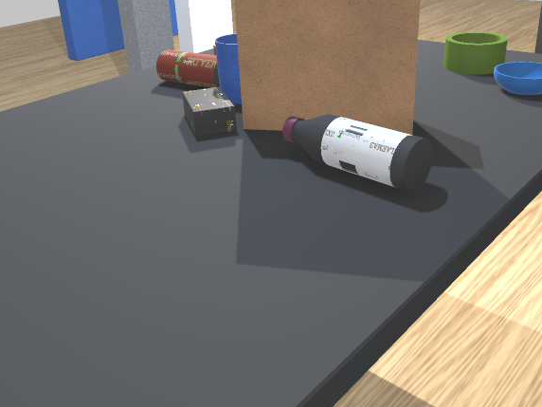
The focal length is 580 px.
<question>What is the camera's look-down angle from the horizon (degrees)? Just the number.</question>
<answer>28</answer>
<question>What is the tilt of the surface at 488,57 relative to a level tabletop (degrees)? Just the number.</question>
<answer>90</answer>
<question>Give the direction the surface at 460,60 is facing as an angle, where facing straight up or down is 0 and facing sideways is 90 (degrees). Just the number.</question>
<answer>90</answer>
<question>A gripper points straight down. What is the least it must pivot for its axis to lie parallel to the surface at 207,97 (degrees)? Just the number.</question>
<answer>90</answer>
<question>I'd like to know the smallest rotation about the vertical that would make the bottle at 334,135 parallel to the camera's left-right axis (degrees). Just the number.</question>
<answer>44</answer>
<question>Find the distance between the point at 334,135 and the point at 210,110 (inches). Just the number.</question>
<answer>7.9</answer>
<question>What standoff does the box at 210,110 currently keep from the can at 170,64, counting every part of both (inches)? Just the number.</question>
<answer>3.1</answer>
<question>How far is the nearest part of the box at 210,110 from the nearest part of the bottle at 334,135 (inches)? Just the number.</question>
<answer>4.0</answer>
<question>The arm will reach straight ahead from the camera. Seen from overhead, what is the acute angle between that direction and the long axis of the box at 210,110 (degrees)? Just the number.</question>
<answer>15</answer>
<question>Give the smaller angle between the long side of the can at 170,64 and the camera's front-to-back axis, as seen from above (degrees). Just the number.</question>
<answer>55</answer>
